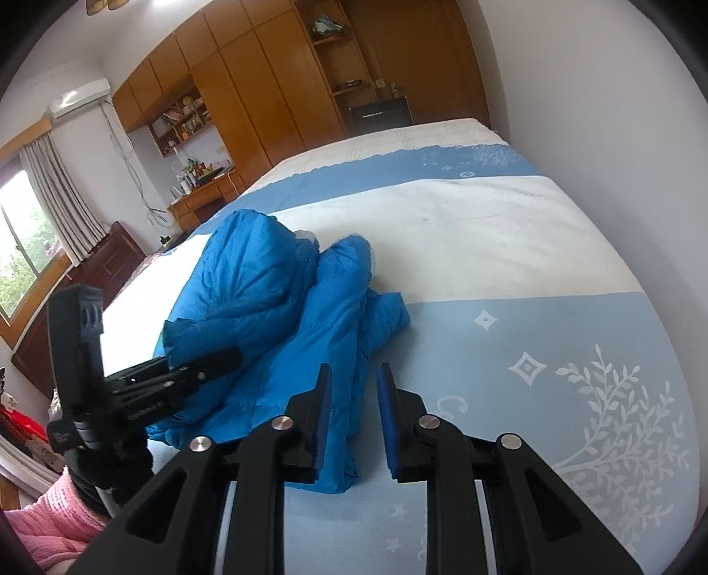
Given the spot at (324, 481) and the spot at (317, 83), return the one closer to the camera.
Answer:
spot at (324, 481)
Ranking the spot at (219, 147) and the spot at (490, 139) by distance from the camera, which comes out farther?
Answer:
spot at (219, 147)
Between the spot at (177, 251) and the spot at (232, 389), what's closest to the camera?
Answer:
spot at (232, 389)
